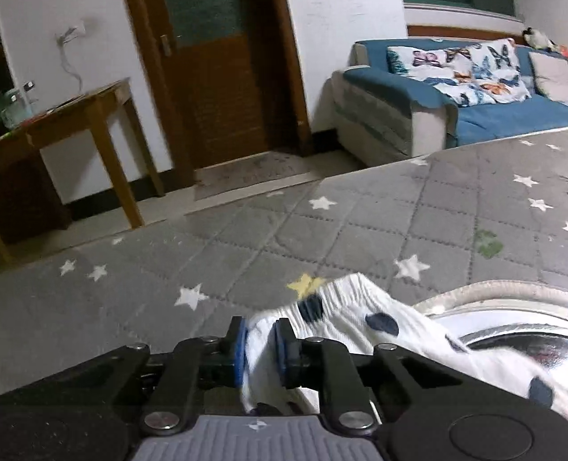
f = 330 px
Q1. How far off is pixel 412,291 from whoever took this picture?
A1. 19.4 cm

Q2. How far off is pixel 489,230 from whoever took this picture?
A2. 22.6 cm

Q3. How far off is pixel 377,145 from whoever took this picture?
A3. 152.7 cm

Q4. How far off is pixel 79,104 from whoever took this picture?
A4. 94.5 cm

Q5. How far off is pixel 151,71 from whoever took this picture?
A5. 161.6 cm

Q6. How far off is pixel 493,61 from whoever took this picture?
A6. 173.9 cm

